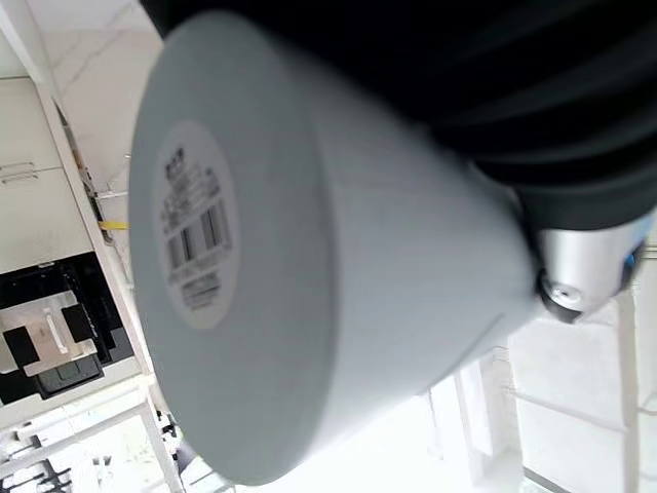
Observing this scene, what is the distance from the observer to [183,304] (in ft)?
0.222

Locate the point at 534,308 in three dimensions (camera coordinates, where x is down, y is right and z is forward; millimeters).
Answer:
(12, 54, 89)

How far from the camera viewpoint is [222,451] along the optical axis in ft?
0.207

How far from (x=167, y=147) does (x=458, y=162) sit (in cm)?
5.8

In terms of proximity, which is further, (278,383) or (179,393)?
(179,393)

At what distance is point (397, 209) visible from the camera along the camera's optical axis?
0.051 meters

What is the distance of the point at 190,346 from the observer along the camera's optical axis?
0.067 metres

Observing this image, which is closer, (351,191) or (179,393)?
(351,191)

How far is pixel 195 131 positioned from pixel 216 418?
0.054 m

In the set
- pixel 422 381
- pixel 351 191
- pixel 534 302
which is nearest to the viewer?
pixel 351 191

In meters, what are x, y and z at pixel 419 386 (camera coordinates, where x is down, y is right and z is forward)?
(0.025, 0.017, 0.067)

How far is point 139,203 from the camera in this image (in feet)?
0.255

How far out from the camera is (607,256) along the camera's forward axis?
7.2 centimetres

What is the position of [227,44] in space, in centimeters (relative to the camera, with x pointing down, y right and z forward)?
(-3.4, -1.7, 5.0)

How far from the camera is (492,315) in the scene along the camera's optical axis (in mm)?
74

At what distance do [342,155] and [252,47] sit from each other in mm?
21

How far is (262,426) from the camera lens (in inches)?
2.18

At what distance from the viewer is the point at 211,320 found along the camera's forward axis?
0.201ft

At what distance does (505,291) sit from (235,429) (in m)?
0.064

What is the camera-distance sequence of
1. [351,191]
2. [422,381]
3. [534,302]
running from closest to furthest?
[351,191], [422,381], [534,302]

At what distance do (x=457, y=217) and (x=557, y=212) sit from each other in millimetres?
25

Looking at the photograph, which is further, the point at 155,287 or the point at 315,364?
the point at 155,287

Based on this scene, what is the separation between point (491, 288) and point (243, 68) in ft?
0.205
